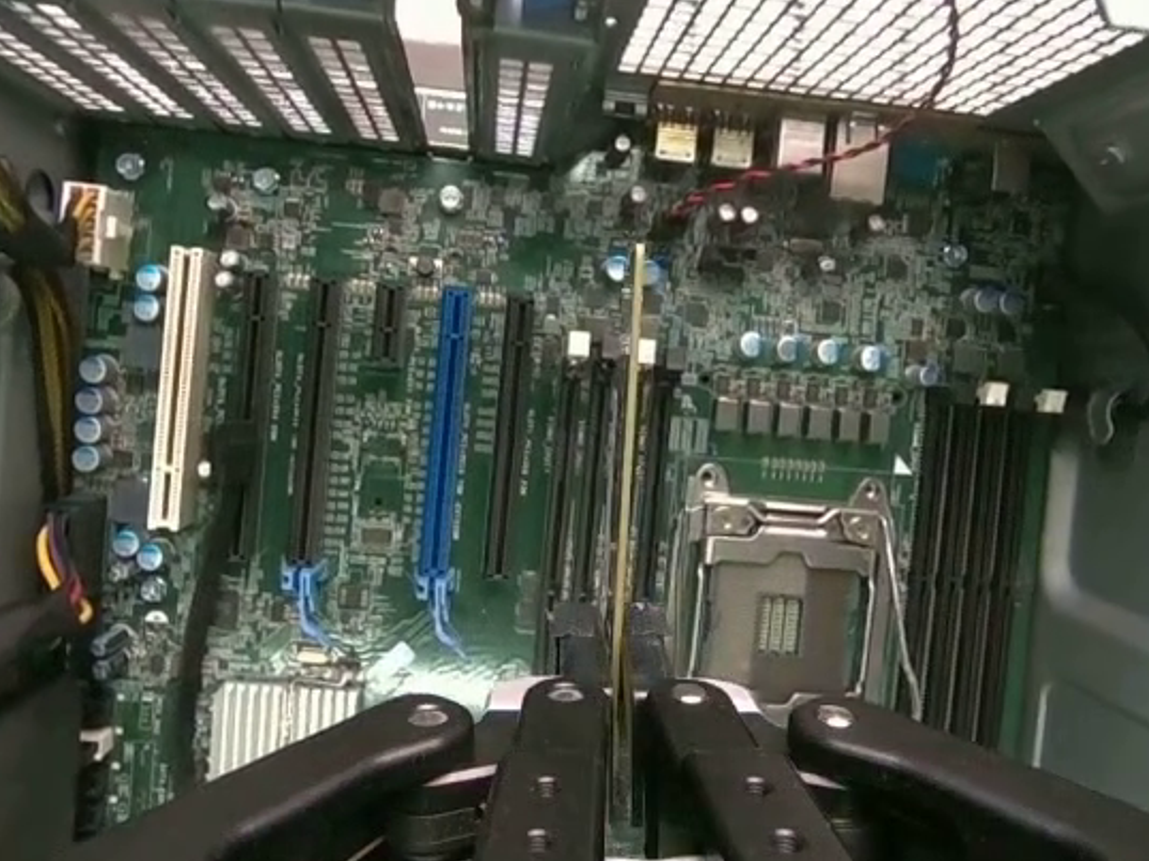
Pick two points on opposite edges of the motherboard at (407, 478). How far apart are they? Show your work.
Physical span ~ 27.3 cm
Edges: (79, 474), (914, 485)
Span in pixels = sqrt((914 - 79)**2 + (485 - 474)**2) = 835 px
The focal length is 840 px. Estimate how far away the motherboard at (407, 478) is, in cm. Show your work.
Depth = focal length * physical span / span in pixels = 840 * 27.3 / 835 = 27.5 cm
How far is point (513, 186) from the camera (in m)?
0.27
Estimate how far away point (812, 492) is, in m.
0.28
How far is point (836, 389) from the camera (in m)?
0.28
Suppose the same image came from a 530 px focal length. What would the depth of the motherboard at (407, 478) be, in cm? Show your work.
Depth = focal length * physical span / span in pixels = 530 * 27.3 / 835 = 17.3 cm
